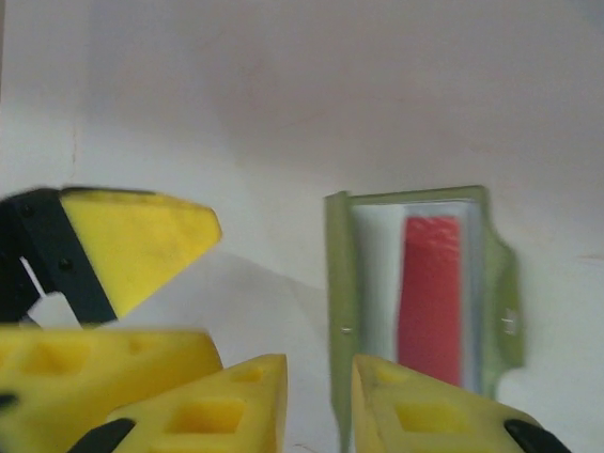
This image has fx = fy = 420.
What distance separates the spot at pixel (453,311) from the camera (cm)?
19.1
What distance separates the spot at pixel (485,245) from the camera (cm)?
18.3
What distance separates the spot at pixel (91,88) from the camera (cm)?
38.8
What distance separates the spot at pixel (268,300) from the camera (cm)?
26.3
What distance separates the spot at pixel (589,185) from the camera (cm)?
16.0
